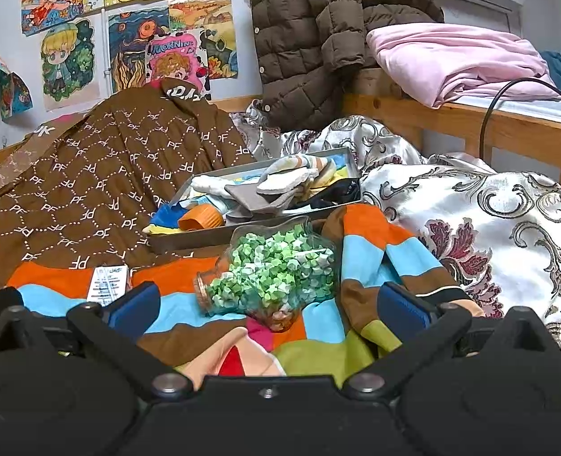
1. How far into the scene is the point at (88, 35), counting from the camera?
around 49.2 in
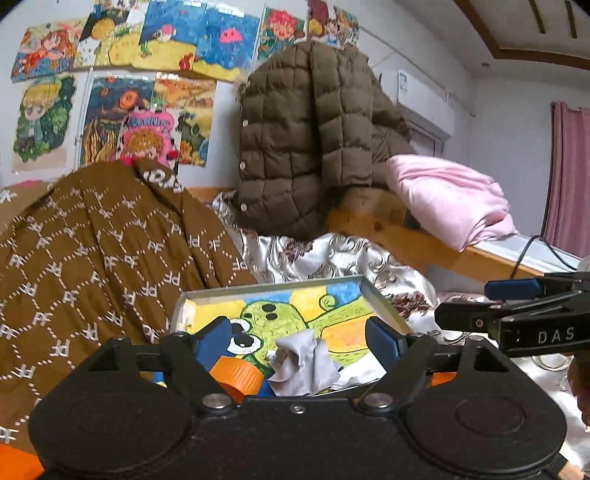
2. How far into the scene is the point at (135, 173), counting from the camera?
around 25.9 in
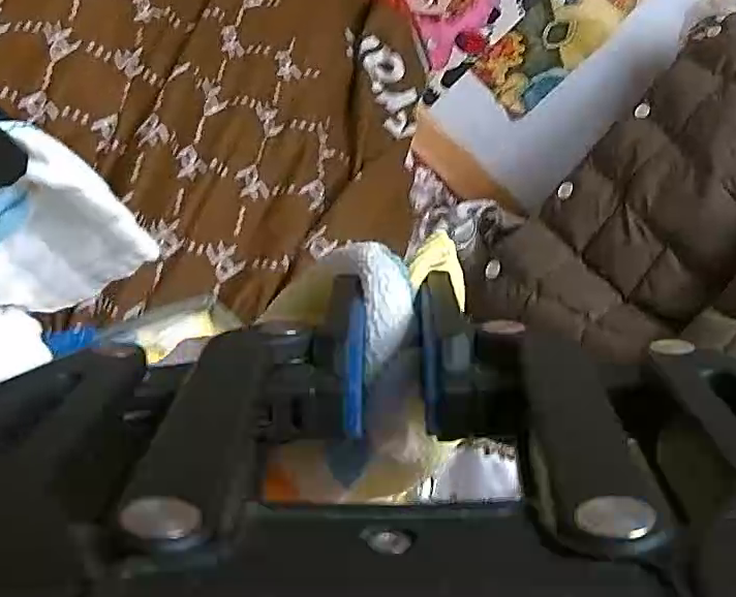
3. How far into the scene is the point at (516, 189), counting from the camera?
around 52.7 in
